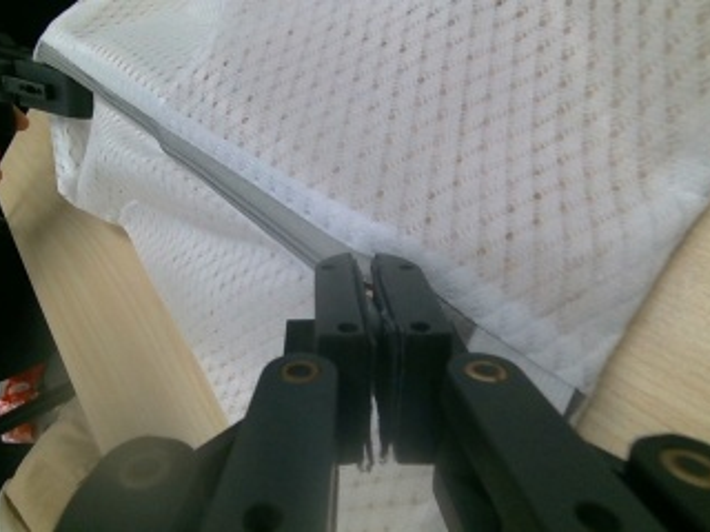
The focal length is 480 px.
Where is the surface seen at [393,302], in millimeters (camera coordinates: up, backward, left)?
(-6, -86, -7)

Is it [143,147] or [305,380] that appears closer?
[305,380]

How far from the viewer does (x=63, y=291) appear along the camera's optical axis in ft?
0.971

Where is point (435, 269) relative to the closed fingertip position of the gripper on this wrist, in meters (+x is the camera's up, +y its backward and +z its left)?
(0.006, -0.010, -0.019)

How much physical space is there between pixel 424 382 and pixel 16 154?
52.9 cm

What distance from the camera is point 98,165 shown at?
0.213m

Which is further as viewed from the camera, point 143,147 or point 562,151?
point 143,147

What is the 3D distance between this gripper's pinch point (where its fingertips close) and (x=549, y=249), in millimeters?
51

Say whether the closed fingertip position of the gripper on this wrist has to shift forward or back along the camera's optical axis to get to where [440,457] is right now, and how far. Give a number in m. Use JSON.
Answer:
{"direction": "back", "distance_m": 0.036}

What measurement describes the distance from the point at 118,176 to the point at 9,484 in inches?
11.23

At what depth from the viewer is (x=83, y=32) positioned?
0.206 metres

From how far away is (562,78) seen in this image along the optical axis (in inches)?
5.23

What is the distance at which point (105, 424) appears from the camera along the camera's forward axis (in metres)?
0.224

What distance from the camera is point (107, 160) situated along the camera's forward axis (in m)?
0.207

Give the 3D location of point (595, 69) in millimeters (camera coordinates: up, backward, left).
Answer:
(51, -129, -62)

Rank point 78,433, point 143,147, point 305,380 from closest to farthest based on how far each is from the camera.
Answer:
point 305,380
point 143,147
point 78,433

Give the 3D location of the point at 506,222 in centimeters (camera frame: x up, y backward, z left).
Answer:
(1.2, -13.1, -4.0)

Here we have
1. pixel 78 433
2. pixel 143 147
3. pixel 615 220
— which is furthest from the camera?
pixel 78 433

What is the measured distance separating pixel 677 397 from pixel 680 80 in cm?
7.5

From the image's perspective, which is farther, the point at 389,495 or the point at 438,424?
the point at 389,495

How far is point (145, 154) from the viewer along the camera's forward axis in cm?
19.1

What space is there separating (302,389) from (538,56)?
11.7 cm

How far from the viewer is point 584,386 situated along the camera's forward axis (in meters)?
0.116

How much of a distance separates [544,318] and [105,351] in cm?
21.7

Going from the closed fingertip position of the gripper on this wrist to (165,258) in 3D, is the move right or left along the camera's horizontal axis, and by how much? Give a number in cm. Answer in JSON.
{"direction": "left", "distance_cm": 8.3}

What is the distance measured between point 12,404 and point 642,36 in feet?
6.172

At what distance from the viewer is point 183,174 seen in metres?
0.181
